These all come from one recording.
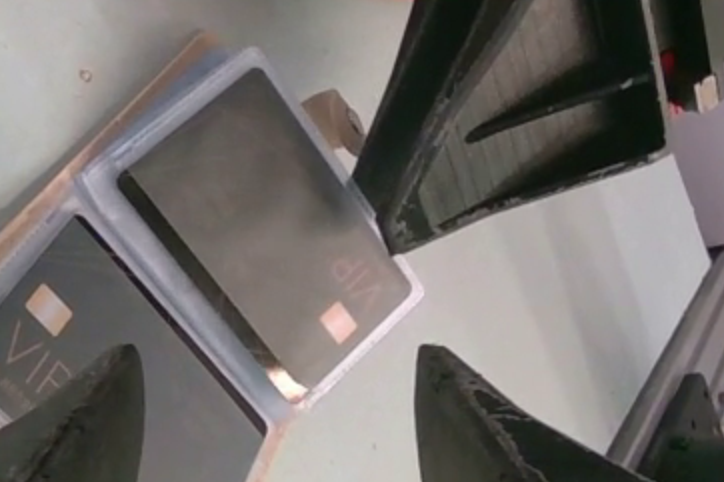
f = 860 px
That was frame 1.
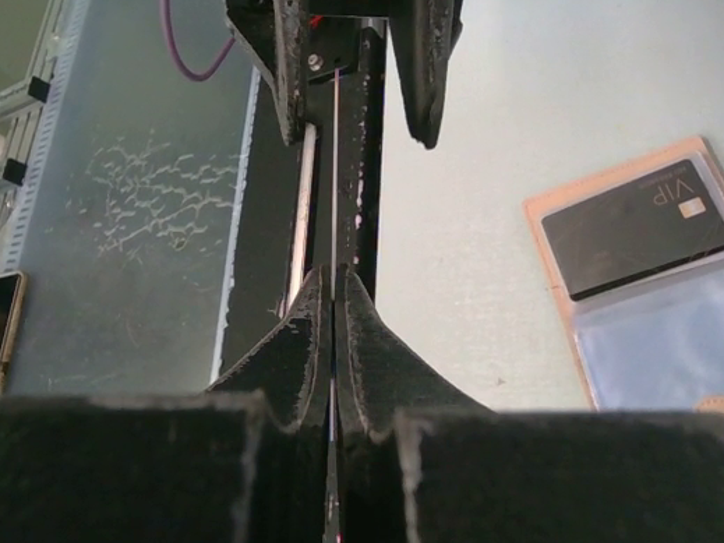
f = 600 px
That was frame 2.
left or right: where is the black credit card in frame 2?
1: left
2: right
2
